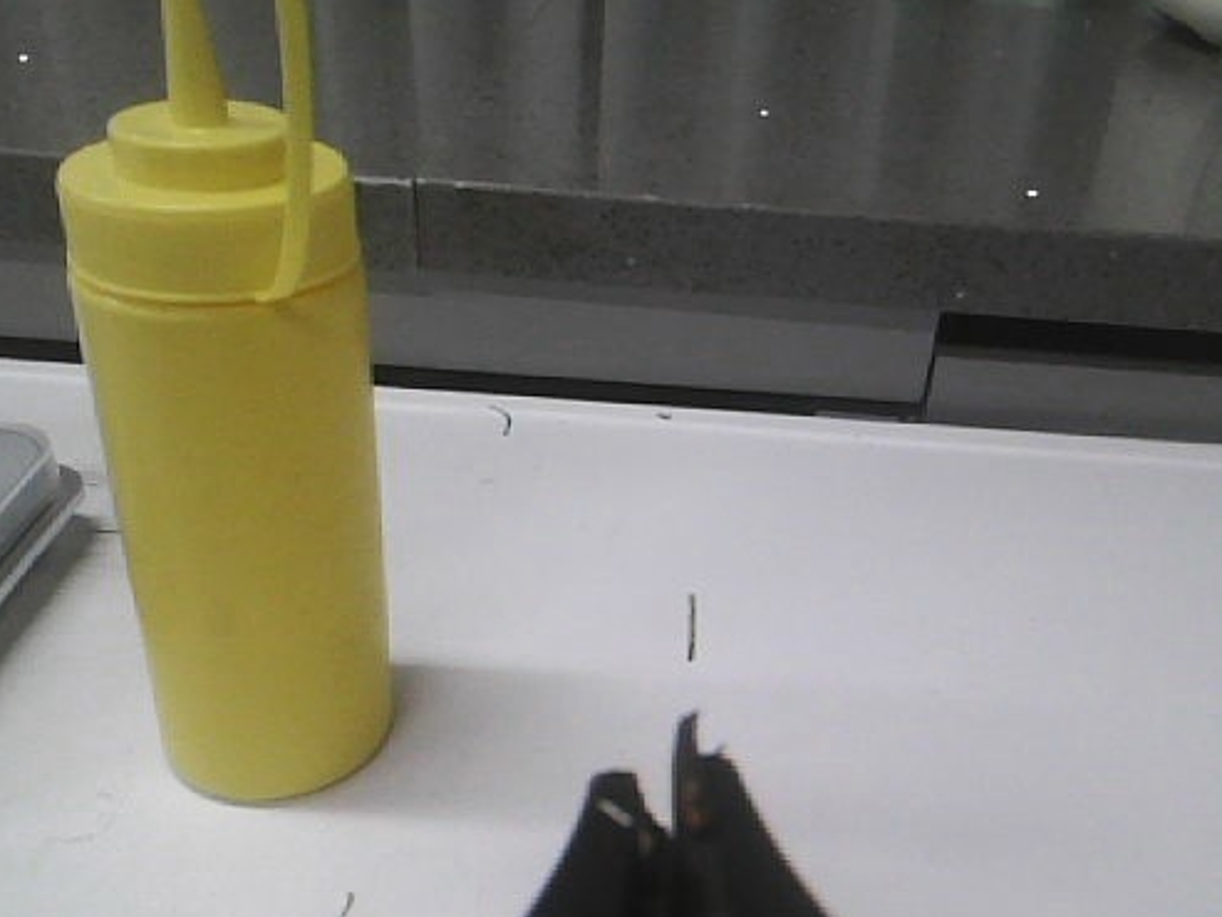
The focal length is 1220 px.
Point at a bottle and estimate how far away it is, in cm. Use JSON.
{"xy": [209, 219], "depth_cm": 23.8}
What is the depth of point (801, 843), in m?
0.330
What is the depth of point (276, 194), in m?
0.245
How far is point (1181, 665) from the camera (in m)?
0.410
